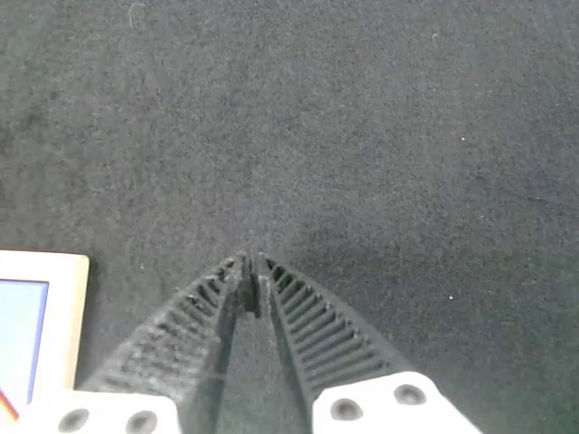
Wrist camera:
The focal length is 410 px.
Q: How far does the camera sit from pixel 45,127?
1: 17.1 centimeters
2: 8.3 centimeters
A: 1
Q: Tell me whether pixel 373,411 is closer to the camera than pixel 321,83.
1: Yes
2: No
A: 1
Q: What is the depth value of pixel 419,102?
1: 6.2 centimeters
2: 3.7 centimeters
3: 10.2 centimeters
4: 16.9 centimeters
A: 4
